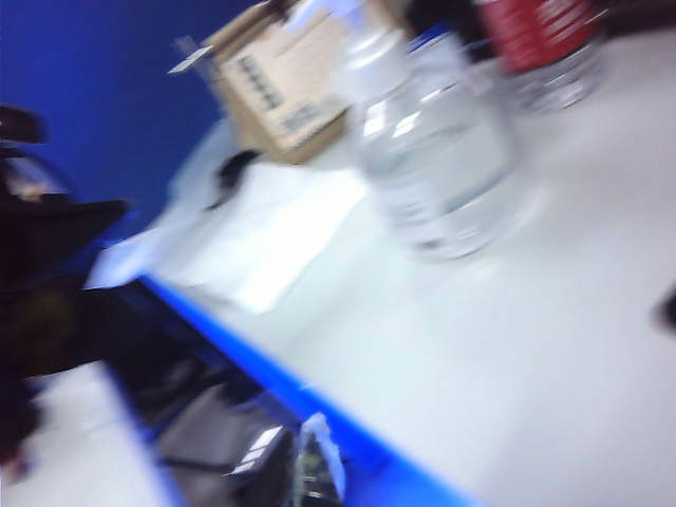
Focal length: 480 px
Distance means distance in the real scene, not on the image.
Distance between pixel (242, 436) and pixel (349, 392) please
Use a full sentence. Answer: The vector from pixel (242, 436) to pixel (349, 392) has a length of 0.072 m.
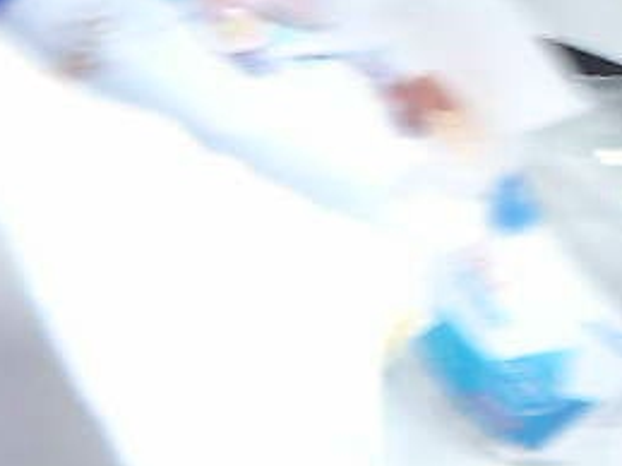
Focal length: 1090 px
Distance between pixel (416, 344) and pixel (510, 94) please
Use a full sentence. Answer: The vector from pixel (416, 344) to pixel (510, 94) has a length of 0.078 m.
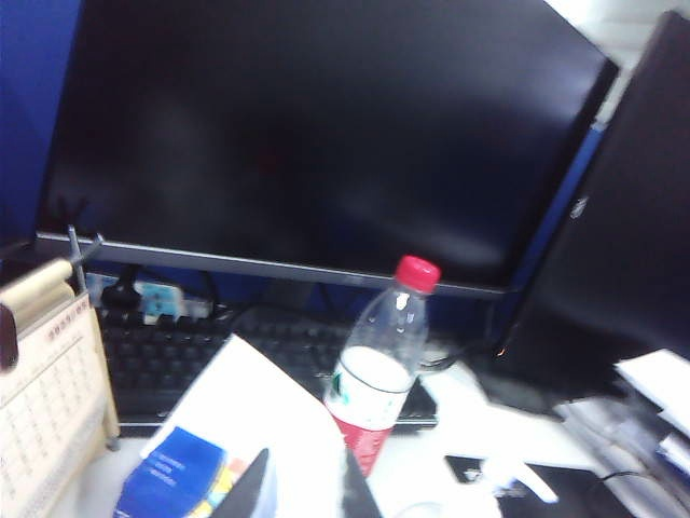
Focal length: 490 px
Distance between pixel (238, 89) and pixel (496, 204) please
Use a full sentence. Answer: The vector from pixel (238, 89) to pixel (496, 204) has a length of 0.367 m.
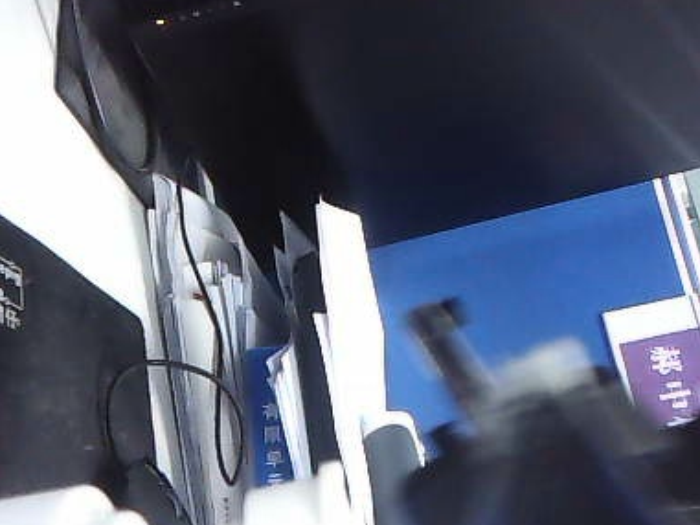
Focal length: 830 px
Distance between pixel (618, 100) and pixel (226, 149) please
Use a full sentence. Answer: The vector from pixel (618, 100) to pixel (226, 149) has a length of 0.312 m.
